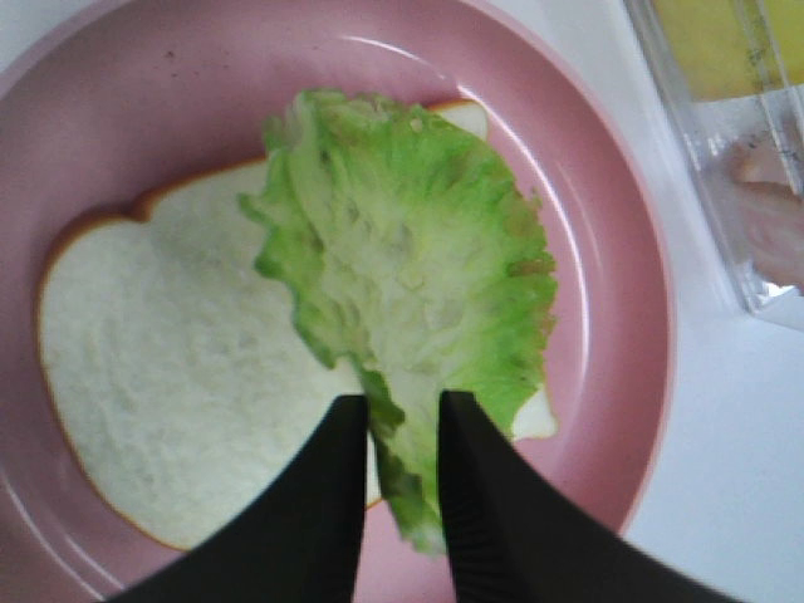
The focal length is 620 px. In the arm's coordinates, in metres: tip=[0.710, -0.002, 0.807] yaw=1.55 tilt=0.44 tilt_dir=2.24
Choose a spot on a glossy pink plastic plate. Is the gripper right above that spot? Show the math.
Glossy pink plastic plate: pixel (157, 94)
Going straight down, the gripper lands at: (332, 374)
Error right in the picture ~ -0.043 m
Error up in the picture ~ 0.073 m
Picture right, in the arm's axes = (cos(yaw), sin(yaw)) = (cos(1.55), sin(1.55)) = (0.021, 1.000)
Picture up, in the arm's axes = (-sin(yaw), cos(yaw)) = (-1.000, 0.021)
Move = error right * picture right + error up * picture up = -0.043 * (0.021, 1.000) + 0.073 * (-1.000, 0.021) = (-0.074, -0.041) m
New position = tip + move = (0.710, -0.002) + (-0.074, -0.041) = (0.636, -0.043) m
Length of the move = sqrt((-0.074)**2 + (-0.041)**2) = 0.085 m
Lined up (within 0.02 m)? 0.085 >= 0.02, so no
